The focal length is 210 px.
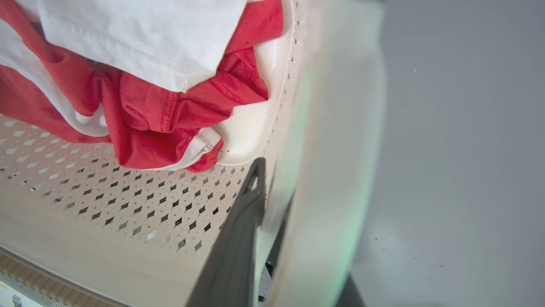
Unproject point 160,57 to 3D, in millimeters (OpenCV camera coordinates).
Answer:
(-81, -69, 154)

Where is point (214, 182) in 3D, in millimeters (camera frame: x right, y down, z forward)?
(-62, 35, 235)

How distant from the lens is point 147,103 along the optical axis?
6.53 inches

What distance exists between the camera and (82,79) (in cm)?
15.3

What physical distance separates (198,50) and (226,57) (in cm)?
2.6

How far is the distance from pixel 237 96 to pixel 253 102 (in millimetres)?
15

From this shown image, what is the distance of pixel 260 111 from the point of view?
214 mm

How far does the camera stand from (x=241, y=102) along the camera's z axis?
0.632 feet

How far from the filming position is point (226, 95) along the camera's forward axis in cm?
18.7

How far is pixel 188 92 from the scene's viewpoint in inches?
7.01

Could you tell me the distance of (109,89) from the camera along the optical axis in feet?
0.534

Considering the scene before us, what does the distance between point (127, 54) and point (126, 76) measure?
0.023 meters

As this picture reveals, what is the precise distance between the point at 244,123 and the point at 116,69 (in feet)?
0.384

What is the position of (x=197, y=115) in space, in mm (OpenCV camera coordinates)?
(-66, -32, 191)

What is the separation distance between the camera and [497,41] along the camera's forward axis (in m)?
0.274

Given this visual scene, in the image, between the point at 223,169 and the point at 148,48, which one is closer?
the point at 148,48

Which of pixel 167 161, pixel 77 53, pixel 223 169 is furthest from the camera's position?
pixel 223 169

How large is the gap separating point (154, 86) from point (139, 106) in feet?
0.067

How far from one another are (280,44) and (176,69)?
89 mm

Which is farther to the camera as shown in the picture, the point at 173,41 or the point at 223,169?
the point at 223,169

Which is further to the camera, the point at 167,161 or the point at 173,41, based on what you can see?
the point at 167,161

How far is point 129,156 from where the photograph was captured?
185mm

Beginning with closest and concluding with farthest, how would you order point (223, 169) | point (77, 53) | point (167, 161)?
point (77, 53), point (167, 161), point (223, 169)
